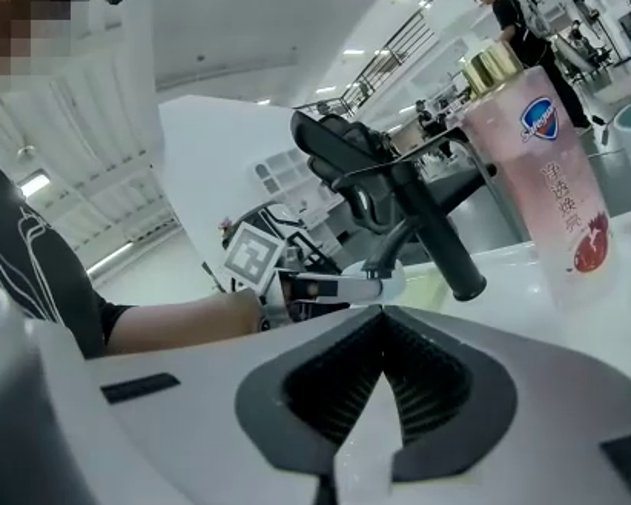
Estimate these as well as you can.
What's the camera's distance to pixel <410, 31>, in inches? Close to 160.7 in.
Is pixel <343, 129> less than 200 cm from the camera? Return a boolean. true
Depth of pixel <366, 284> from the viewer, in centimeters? Estimated at 28.3 cm.
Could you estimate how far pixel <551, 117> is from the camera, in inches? The camera is 3.0 in from pixel <551, 117>.
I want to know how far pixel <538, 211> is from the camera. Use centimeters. Estimated at 10.6 cm.
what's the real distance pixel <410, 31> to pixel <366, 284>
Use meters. They're about 7.394 m apart.
